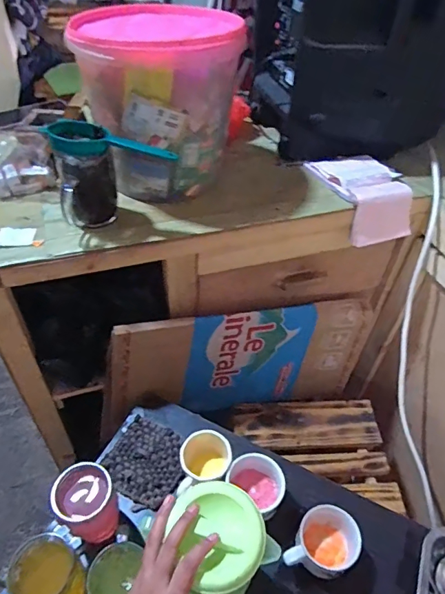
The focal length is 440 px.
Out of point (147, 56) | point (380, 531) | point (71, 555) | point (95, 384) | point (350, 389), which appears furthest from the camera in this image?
point (350, 389)

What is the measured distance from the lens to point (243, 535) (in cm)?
47.2

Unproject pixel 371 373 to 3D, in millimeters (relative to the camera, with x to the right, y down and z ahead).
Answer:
(364, 188, 1063)

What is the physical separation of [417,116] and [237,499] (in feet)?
2.353

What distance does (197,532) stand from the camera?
47.1cm

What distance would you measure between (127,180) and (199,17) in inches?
11.11

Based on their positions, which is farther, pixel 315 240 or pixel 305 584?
pixel 315 240

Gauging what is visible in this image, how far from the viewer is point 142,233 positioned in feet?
2.228

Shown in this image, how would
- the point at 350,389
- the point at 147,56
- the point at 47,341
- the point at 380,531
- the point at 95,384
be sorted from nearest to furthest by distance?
the point at 147,56 < the point at 380,531 < the point at 47,341 < the point at 95,384 < the point at 350,389

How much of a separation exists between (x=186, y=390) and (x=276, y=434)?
204 millimetres

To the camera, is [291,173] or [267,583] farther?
[291,173]

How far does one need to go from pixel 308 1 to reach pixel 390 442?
3.167 ft

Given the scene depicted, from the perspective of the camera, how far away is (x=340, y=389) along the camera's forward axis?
0.993 meters

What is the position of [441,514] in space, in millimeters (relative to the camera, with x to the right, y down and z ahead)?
(464, 461, 923)

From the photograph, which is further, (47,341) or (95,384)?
(95,384)

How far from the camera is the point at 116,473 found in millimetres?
704

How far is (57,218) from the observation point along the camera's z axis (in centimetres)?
69.9

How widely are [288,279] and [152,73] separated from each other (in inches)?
16.41

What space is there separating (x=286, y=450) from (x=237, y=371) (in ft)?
0.620

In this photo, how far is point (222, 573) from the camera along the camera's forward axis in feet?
1.477

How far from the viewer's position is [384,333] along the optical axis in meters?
0.998

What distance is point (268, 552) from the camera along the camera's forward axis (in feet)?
1.544

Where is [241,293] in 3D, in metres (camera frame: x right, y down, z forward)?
(0.035, -0.006, 0.811)
